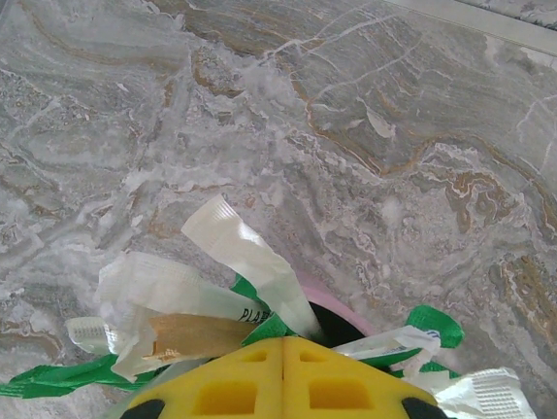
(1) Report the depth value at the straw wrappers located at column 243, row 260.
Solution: approximately 10.0 cm
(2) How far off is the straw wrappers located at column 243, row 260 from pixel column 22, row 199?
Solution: approximately 29.2 cm
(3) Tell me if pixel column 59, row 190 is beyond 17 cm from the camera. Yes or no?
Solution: yes
